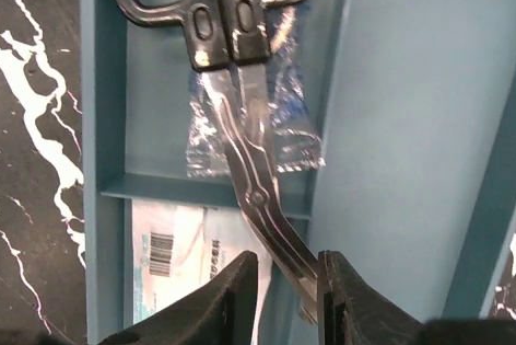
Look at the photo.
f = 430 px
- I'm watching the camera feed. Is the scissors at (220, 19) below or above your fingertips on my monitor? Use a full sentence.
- The scissors at (220, 19) appears above the fingertips in the photo.
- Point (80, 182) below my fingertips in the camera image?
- No.
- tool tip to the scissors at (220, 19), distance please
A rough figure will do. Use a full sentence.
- Right now, the scissors at (220, 19) is 8 centimeters from the gripper tips.
